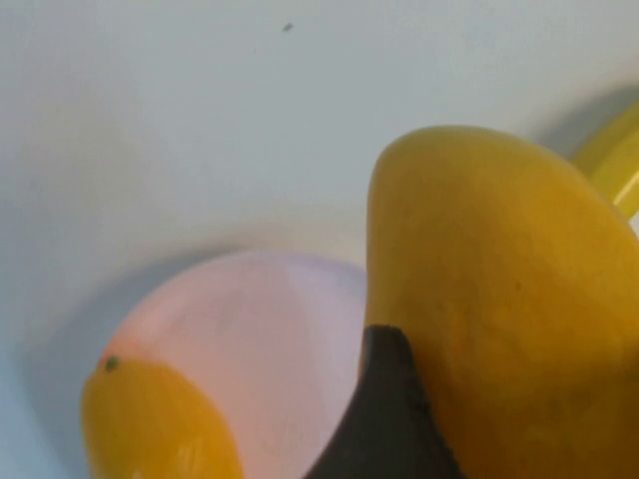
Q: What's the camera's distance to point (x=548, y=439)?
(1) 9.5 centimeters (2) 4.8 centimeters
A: 1
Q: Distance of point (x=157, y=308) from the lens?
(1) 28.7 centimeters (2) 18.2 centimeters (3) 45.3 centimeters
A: 1
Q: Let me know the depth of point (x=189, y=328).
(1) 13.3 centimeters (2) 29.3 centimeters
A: 2
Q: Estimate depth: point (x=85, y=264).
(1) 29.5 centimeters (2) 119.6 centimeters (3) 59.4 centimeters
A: 1
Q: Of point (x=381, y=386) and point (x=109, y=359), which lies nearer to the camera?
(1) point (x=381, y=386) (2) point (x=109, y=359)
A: 1
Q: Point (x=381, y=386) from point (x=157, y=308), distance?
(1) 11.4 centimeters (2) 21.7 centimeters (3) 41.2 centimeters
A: 2
